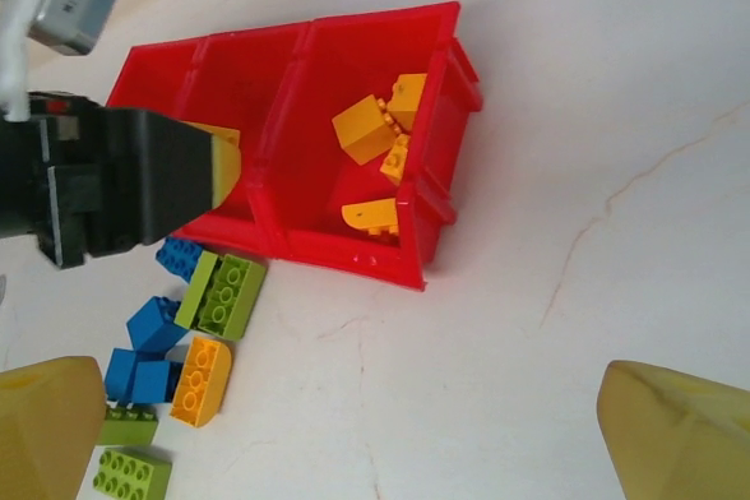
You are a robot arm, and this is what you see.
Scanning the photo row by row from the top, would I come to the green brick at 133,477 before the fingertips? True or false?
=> False
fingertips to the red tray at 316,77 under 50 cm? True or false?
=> True
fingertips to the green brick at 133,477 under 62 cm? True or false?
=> True
